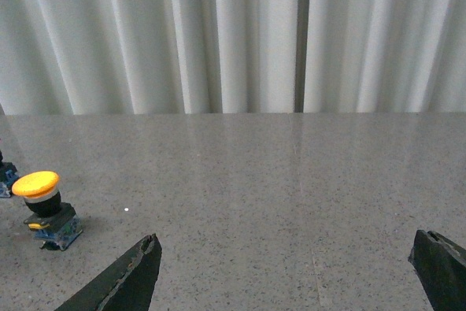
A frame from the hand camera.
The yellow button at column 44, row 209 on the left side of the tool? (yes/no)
Yes.
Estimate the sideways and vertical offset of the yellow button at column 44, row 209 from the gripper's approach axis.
Left: 205 millimetres, down: 107 millimetres.
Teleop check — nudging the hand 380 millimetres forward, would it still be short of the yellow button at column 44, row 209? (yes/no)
No.
